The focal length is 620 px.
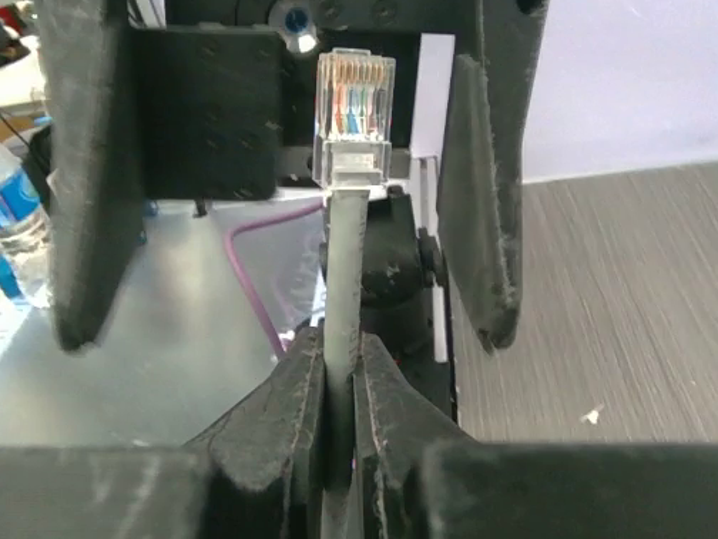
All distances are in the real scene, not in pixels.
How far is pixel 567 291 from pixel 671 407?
14.3cm

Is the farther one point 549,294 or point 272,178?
point 549,294

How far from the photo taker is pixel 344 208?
12.0 cm

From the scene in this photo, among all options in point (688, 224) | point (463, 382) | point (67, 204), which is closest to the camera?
point (67, 204)

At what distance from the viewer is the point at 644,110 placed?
718 millimetres

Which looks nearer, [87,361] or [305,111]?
[305,111]

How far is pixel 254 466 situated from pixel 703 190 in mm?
685

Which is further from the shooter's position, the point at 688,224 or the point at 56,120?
the point at 688,224

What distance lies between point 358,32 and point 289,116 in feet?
0.098

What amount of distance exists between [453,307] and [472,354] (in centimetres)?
6.1

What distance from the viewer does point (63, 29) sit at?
130 millimetres

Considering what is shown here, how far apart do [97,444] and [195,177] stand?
426 mm

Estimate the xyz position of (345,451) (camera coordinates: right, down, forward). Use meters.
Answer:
(-0.003, 0.034, 0.116)

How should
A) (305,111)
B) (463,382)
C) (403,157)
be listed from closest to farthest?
1. (305,111)
2. (403,157)
3. (463,382)

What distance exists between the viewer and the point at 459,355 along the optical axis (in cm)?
53.0

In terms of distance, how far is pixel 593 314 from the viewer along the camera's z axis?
1.764 feet

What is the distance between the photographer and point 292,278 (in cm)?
64.7

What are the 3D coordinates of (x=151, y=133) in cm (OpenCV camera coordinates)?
(-5.8, -3.8, 17.2)

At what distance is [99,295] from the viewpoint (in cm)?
12.1

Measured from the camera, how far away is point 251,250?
703mm

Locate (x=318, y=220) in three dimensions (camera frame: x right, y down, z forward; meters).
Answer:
(-0.047, -0.057, 0.721)

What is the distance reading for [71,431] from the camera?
540 millimetres

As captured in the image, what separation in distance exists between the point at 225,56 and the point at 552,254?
19.59 inches
